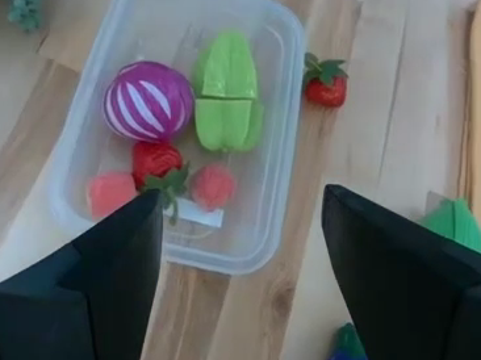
(1) In the camera image, the striped purple ball is present on which side of the strawberry @ (326, 79): right or left?
Options: right | left
Solution: left
(2) Printed on a clear overhead transparency and flipped over, which side of the striped purple ball would the strawberry @ (326, 79) show up on, right or left?
Options: left | right
Solution: left
